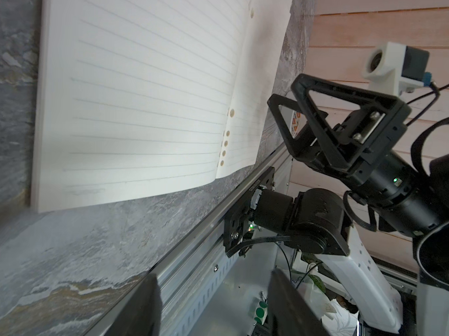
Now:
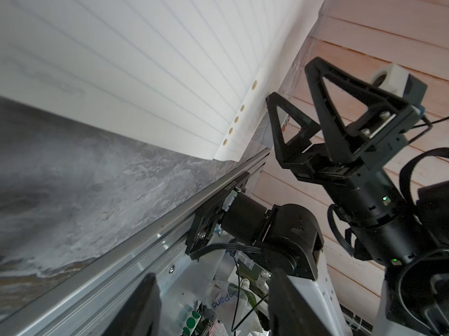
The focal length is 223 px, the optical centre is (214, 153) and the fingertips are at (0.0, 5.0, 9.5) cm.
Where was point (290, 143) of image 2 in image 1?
[300, 136]
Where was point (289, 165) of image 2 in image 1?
[301, 159]
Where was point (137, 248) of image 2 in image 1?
[177, 258]
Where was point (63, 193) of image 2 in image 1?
[113, 238]
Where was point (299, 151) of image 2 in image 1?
[308, 143]
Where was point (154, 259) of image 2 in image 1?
[197, 263]
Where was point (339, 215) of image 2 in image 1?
[355, 199]
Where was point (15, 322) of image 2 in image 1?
[108, 317]
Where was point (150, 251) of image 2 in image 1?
[190, 257]
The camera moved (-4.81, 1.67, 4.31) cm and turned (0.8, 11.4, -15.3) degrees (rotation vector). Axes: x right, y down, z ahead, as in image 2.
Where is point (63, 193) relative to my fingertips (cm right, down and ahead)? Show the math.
In image 1: (113, 238)
Lens distortion: small
With the camera's turn undone = (113, 238) rotated by (-0.8, -11.4, 15.3) degrees = (30, 213)
Parallax in x = 30 - 63 = -33 px
Pixels from centre = 30 - 214 = -184 px
Depth = (focal length · move right - pixels from centre · move ahead) / parallax = (223 · (-4.81) - (-184) · 4.31) / (-33) = (-1072.63 - (-793.04)) / (-33) = -279.59 / (-33) = 8.5 cm
Right of the camera = (x - centre x) · depth / focal length = (63 - 214) · 8.5 / 223 = -5.8 cm
Down from the camera = (y - centre y) · depth / focal length = (193 - 153) · 8.5 / 223 = 1.5 cm
From the fingertips = (right, down, depth) - fingertips = (-5.8, 1.5, 8.5) - (0.0, 5.0, 9.5) = (-5.8, -3.5, -1.0) cm
Between the fingers? no
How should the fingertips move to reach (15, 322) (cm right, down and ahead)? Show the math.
In image 1: (108, 317)
Lens distortion: small, but non-square pixels can throw off triangulation
Depth by eye ≈ 9.6 cm
Right of the camera ≈ -8.7 cm
Down from the camera ≈ 6.9 cm
From the fingertips = (right, down, depth) - fingertips = (-8.7, 6.9, 9.6) - (0.0, 5.0, 9.5) = (-8.7, 1.9, 0.1) cm
Between the fingers? no
